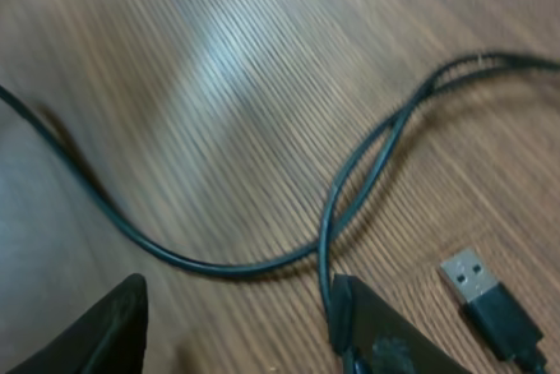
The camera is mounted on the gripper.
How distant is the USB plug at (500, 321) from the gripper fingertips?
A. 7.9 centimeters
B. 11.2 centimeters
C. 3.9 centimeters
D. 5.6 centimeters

A.

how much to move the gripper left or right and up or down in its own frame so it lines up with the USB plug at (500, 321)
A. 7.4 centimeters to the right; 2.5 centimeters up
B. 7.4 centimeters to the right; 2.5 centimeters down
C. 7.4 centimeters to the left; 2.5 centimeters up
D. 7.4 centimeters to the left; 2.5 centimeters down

B.

